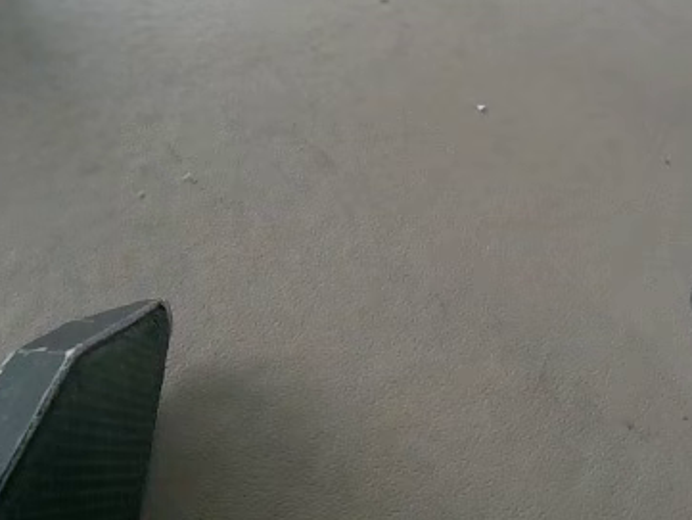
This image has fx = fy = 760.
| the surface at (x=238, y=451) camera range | 9.7 cm |
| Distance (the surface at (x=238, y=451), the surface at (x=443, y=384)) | 3.0 cm |
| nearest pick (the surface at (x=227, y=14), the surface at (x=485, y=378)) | The surface at (x=485, y=378) |
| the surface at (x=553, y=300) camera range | 11.8 cm |
